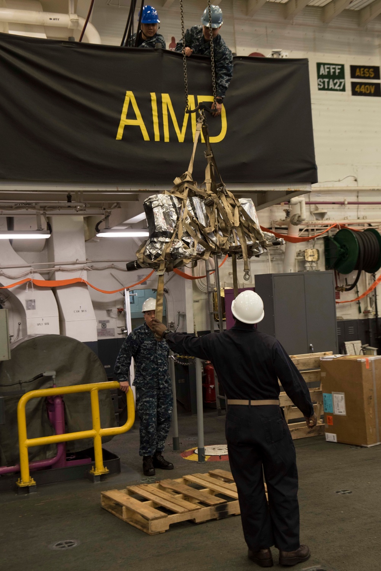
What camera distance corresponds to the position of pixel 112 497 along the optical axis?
5.47 metres

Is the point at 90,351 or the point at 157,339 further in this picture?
the point at 90,351

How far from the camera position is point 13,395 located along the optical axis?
21.8ft

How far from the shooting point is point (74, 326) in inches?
418

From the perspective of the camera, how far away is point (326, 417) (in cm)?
798

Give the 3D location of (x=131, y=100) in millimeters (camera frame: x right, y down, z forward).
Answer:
(-664, -2080, 6070)

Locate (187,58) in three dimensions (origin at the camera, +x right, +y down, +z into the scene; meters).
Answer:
(-0.03, -2.65, 6.27)

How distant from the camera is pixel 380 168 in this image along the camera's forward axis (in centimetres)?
1407

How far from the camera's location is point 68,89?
19.0 ft

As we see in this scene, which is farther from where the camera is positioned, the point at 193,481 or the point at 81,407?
the point at 81,407

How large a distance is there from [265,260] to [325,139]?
3470mm

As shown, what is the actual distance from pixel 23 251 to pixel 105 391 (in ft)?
16.0

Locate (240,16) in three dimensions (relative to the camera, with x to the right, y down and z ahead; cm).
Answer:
(118, -636, 1273)

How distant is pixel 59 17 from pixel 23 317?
5.54 meters

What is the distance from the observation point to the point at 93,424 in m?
6.70

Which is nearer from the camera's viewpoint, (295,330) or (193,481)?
(193,481)

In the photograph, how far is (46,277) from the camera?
1105 cm

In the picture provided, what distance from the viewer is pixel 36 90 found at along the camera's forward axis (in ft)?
18.6

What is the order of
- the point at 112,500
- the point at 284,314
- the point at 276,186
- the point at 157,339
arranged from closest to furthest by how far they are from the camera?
the point at 157,339
the point at 112,500
the point at 276,186
the point at 284,314

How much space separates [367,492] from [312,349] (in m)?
3.65

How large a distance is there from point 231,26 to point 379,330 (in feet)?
26.7

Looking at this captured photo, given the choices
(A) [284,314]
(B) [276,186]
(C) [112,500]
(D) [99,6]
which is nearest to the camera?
(C) [112,500]

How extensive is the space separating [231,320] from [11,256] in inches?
176
